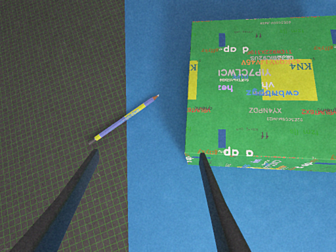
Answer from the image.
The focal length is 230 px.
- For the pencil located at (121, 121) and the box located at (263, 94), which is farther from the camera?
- The pencil
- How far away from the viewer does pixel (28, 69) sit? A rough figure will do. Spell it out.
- Forty-six centimetres
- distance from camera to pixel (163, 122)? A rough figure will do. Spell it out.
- Thirty-eight centimetres
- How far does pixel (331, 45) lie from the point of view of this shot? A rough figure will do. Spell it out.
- Thirty centimetres
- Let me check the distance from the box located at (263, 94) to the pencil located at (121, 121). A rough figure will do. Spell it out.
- Twenty-two centimetres
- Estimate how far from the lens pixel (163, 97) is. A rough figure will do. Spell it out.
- Forty centimetres
